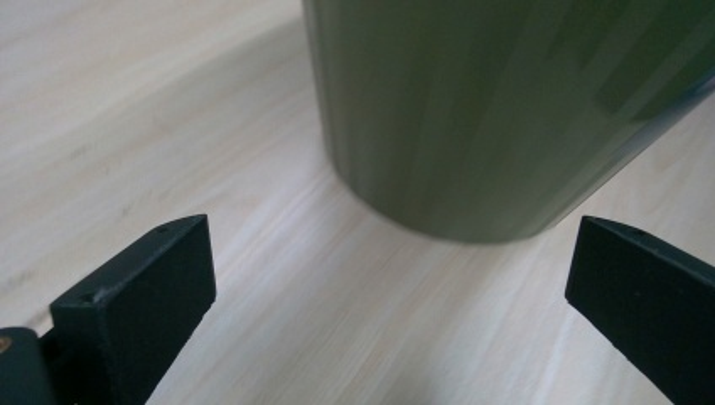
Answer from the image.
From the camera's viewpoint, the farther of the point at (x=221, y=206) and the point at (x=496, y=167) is the point at (x=221, y=206).
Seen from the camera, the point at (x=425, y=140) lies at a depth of 137 mm.
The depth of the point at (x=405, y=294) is 170 mm.
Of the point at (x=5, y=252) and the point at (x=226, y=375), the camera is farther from the point at (x=5, y=252).
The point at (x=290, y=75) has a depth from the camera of 265 mm.
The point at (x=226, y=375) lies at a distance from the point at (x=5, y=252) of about 127 mm.
